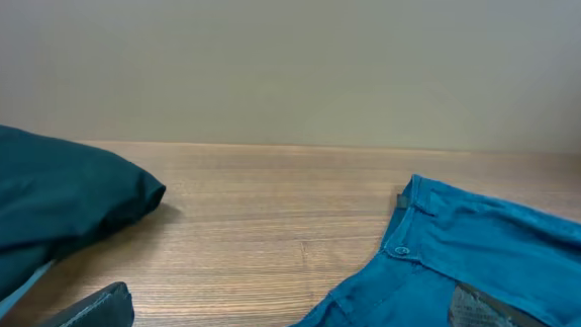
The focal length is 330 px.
The separation between the fingertips and the black garment at (40, 203) measures 30.9cm.
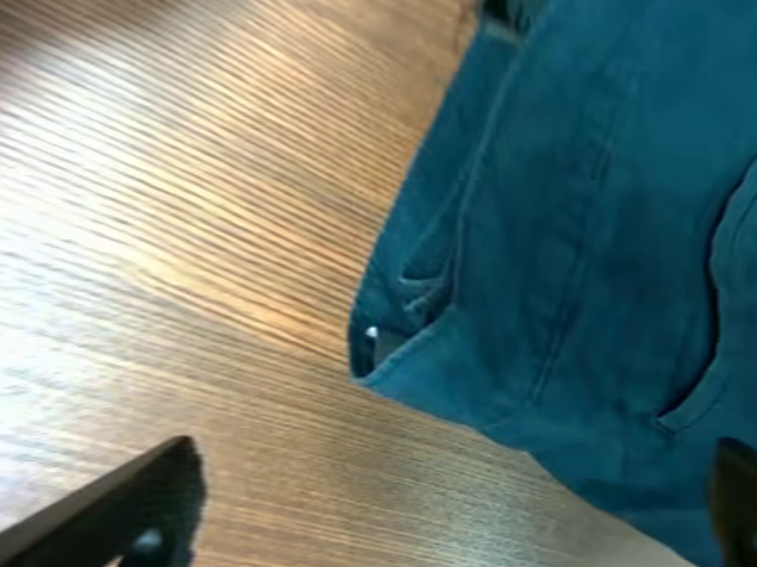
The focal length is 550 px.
The separation between the fingertips and the small metal stud at (372, 335) measures 9.9cm.
